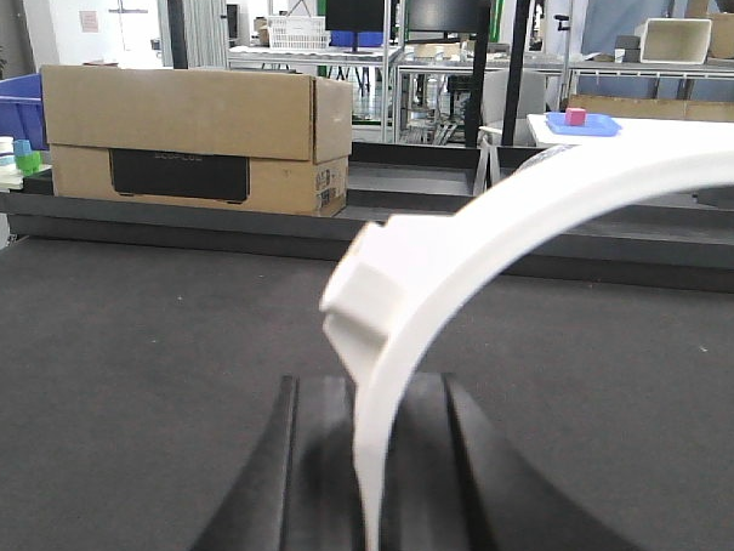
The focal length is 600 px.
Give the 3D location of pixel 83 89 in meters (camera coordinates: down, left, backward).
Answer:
(-0.294, 0.447, -0.947)

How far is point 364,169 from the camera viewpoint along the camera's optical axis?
168.5 centimetres

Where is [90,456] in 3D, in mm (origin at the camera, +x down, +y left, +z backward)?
(166, 254, -562)

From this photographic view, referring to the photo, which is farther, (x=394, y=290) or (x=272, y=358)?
(x=272, y=358)

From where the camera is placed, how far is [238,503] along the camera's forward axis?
0.261ft

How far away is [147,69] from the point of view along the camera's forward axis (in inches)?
36.02

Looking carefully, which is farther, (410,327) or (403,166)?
(403,166)

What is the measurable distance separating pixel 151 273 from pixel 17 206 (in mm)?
296

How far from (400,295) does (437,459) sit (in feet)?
0.08

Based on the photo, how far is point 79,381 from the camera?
66.7 cm

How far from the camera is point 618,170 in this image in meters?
0.09

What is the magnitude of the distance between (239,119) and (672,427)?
27.82 inches

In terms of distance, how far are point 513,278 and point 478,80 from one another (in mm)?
997

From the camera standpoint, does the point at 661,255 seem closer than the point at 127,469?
No

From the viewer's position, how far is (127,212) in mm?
981

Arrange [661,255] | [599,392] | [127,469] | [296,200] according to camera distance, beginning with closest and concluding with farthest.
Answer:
[127,469] < [599,392] < [661,255] < [296,200]

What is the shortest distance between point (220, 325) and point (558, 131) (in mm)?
1516

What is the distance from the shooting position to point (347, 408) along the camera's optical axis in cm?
9.4

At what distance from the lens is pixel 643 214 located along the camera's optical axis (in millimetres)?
1065

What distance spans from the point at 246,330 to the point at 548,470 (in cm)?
39.7

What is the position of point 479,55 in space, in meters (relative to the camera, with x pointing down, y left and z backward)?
(-0.615, -0.314, -1.662)

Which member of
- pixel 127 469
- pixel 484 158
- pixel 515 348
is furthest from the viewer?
pixel 484 158

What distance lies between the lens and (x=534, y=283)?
2.922 feet
